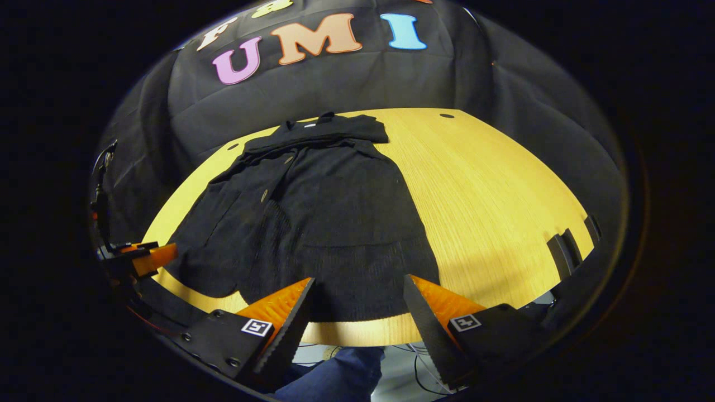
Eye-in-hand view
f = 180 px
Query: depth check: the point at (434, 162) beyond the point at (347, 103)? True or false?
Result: False.
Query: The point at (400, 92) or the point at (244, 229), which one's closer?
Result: Pretty sure it's the point at (244, 229).
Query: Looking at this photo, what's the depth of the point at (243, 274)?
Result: Estimated at 172 millimetres.
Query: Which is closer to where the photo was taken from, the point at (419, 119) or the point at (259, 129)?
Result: The point at (419, 119) is in front.
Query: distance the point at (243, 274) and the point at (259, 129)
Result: Straight line: 840 millimetres.
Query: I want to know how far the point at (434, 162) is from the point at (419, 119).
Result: That's roughly 313 millimetres.
